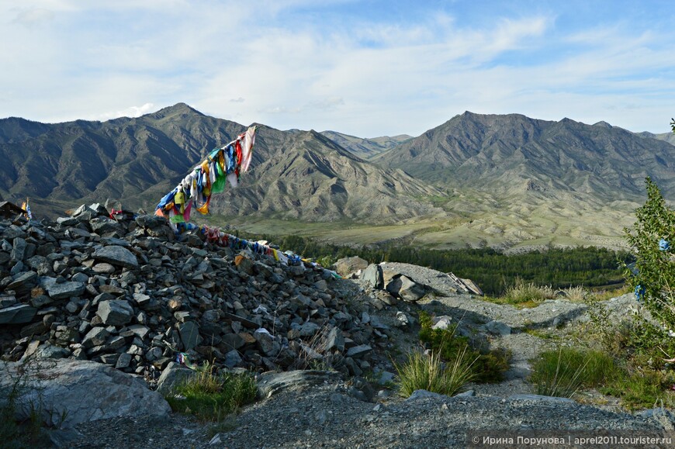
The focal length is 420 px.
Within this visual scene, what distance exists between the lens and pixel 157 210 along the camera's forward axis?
13547 mm

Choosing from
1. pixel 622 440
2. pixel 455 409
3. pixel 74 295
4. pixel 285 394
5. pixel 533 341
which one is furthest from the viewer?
pixel 533 341

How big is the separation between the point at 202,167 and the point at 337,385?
9.12 metres

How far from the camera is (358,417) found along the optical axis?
581 cm

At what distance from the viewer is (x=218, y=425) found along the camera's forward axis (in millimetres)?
5797

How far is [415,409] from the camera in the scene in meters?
5.91

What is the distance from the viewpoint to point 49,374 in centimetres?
643

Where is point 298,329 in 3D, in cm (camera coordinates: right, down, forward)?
(-102, 274, 1097)

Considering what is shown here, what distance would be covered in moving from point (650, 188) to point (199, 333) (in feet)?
30.1

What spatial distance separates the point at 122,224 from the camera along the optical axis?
12.1m

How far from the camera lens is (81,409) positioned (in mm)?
5941

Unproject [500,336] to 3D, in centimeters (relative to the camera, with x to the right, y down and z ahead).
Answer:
(578, 400, 1503)

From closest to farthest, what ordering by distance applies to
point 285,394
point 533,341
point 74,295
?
1. point 285,394
2. point 74,295
3. point 533,341

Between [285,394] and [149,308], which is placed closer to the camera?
[285,394]

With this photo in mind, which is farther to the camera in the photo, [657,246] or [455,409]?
[657,246]

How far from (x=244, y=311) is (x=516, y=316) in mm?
11680

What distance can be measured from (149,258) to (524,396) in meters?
8.93

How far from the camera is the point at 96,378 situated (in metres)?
6.45

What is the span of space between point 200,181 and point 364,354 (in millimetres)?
7517

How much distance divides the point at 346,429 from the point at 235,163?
34.0 feet

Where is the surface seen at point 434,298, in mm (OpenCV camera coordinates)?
(4293, 3276, 18797)

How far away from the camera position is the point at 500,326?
15484mm

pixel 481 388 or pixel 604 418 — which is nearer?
pixel 604 418
